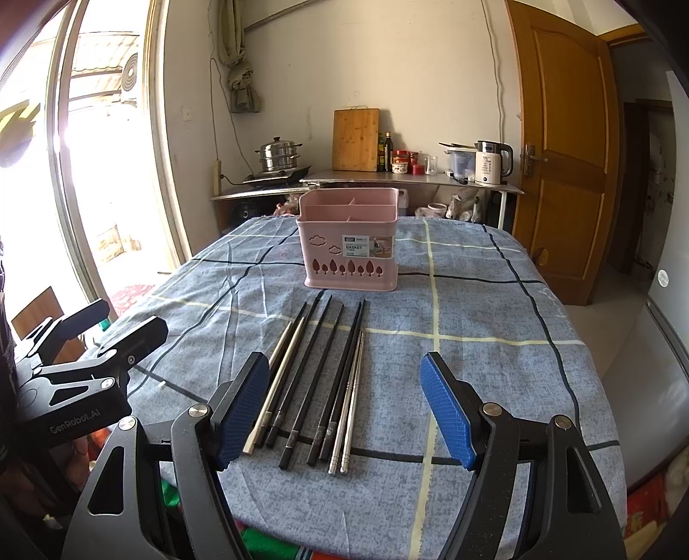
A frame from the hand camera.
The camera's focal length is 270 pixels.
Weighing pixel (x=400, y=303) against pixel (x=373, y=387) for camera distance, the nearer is pixel (x=373, y=387).
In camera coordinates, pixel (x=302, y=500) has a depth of 0.154 m.
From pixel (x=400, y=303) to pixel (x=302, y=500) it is 0.279 m.
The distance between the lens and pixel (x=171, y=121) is 1.048 m.
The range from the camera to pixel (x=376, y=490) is 0.160 m.
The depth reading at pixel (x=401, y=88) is 1.324 m.
